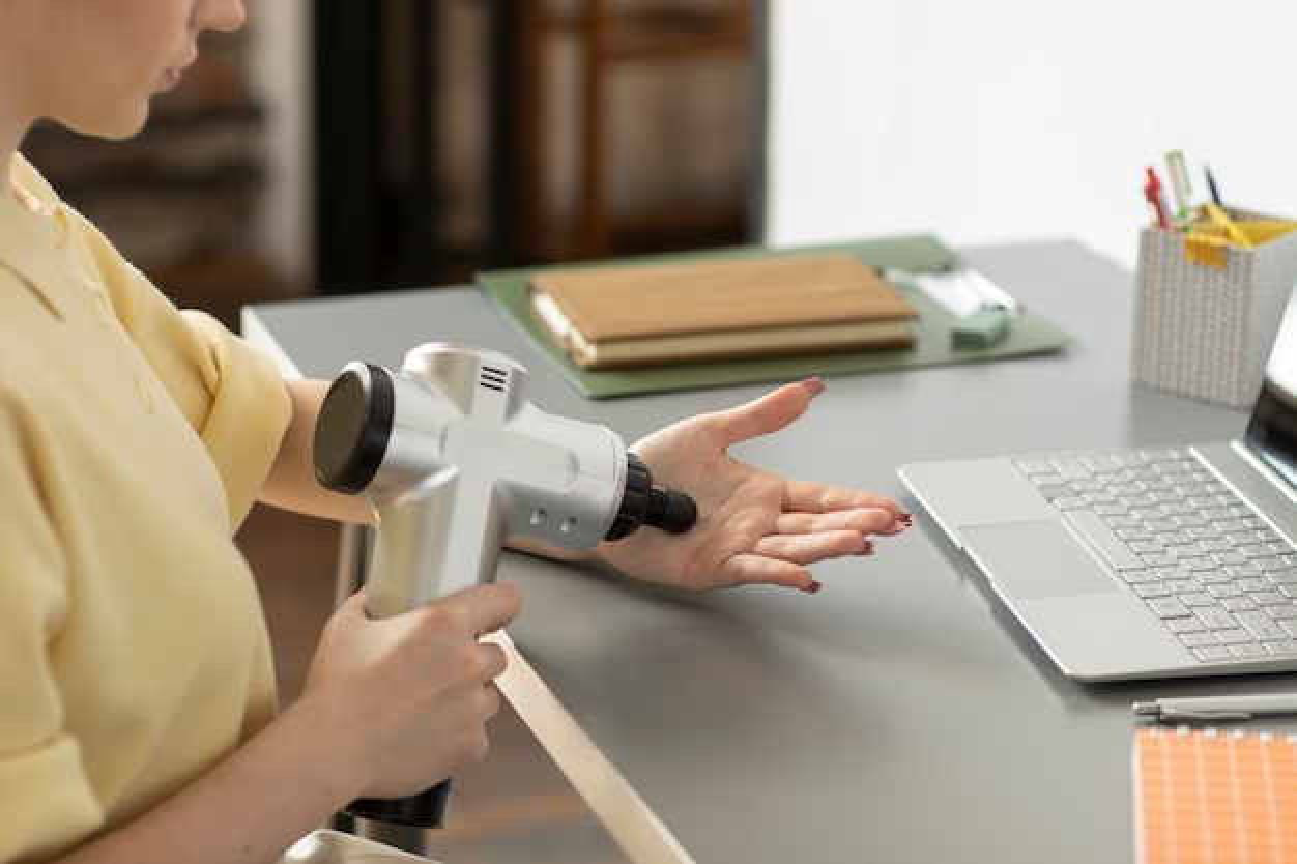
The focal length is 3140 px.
Prompt: For the massage gun, is its width over 10 cm? True or false?
Response: true

Prompt: Give me a length estimate for the green folder. (Unit: centimeters)
Response: roughly 33 cm

Prompt: What is the depth value of the laptop trackpad, in centimeters?
Response: roughly 152 cm

Prompt: Where along the depth axis is the green folder, counting from the camera, in centimeters?
Response: roughly 180 cm

